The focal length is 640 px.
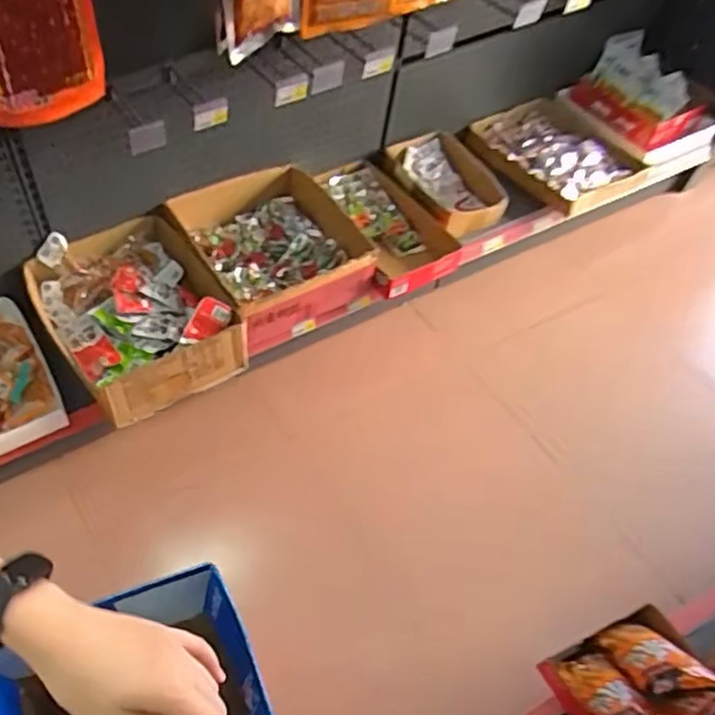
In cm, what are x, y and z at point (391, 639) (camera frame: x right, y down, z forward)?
(7.2, 61.1, 133.0)

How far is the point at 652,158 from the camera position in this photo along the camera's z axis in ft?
6.109

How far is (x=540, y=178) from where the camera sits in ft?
5.792

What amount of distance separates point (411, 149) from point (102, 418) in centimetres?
99.7

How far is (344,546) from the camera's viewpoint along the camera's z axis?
1430mm

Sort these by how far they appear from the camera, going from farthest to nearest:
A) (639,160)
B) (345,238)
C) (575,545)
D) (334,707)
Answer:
(639,160)
(345,238)
(575,545)
(334,707)

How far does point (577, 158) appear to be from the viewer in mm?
1815

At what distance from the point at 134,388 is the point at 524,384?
0.940 metres

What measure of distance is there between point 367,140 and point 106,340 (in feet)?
2.557

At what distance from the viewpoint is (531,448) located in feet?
5.137

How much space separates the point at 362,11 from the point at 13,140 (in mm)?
658

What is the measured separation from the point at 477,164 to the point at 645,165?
16.38 inches

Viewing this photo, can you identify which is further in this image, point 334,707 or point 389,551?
point 389,551

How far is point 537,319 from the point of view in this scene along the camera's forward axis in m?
1.730

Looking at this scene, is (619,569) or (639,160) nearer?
(619,569)

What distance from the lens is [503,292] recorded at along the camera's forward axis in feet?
5.731

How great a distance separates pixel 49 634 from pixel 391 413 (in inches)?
51.22

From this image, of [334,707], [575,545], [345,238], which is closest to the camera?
[334,707]

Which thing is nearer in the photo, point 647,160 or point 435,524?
point 435,524

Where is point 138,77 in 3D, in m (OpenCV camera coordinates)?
(-0.412, -0.502, 1.234)

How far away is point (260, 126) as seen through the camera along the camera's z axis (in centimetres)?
170.4

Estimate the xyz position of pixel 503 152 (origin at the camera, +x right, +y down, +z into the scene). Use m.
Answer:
(0.339, -0.484, 1.816)

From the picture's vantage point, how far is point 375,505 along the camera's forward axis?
148.3 centimetres
